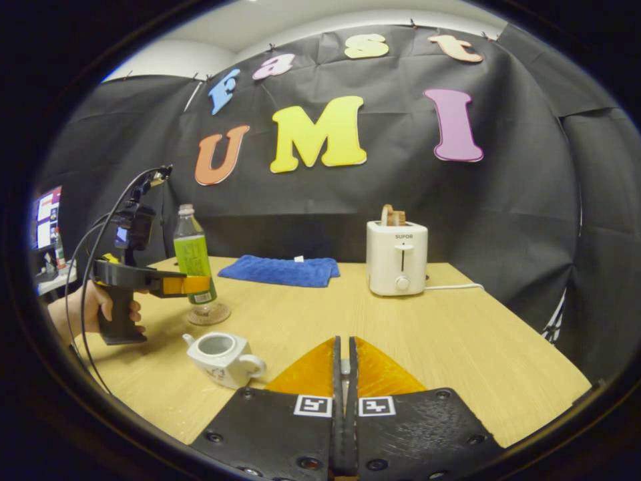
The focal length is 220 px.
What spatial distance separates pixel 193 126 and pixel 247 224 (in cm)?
88.8

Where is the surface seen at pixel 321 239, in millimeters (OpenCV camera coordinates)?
(4, -5, 756)

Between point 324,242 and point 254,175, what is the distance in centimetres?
41.9

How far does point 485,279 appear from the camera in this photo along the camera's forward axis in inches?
21.81

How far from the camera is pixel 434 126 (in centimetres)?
52.8

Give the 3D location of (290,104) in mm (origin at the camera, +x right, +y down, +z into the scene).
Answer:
(-138, -635, 737)

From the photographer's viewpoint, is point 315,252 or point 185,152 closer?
point 315,252

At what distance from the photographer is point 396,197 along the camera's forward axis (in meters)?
0.634

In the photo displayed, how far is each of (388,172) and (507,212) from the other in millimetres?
400

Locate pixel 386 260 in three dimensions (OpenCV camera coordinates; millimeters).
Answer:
(135, 44, 435)

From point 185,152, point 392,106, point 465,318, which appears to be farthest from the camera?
point 185,152

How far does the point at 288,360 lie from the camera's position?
9.34 inches

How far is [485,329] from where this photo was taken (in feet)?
0.806

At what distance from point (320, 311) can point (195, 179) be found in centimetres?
101.8

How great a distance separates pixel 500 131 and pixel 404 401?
2.618 ft

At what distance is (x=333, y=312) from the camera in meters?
0.381

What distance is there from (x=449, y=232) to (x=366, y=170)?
0.341m

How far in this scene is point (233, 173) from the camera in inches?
34.04

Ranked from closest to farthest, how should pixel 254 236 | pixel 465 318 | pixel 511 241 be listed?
pixel 465 318, pixel 511 241, pixel 254 236

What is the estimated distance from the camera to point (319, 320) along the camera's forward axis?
1.162 ft

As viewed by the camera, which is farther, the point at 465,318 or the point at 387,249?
the point at 387,249

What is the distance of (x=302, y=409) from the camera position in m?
0.057

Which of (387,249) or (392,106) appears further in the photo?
(392,106)
